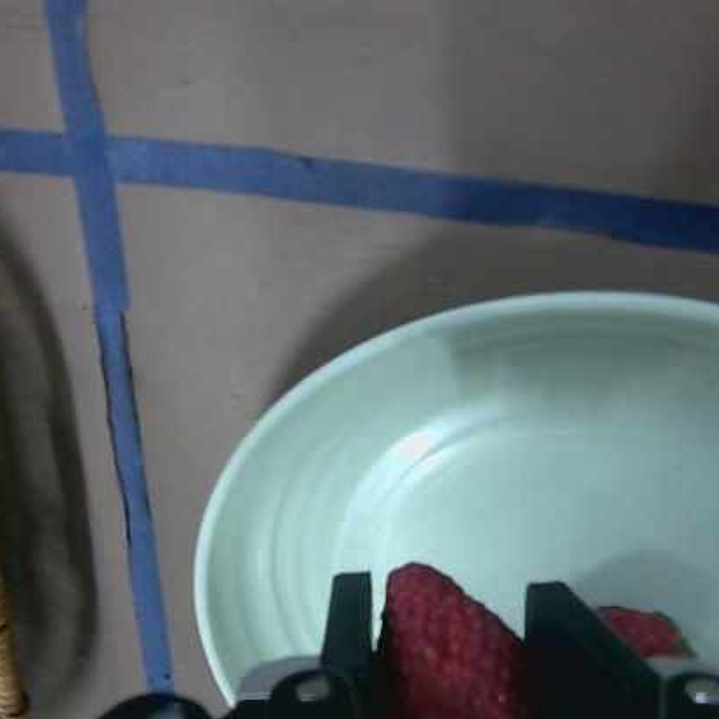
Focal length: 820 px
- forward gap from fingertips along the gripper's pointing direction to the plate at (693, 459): 29 millimetres.
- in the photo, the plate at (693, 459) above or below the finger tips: Above.
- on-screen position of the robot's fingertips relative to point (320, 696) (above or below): Above.
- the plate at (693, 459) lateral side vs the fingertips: Right.
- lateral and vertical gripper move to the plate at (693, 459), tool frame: 53 millimetres right; 25 millimetres up.
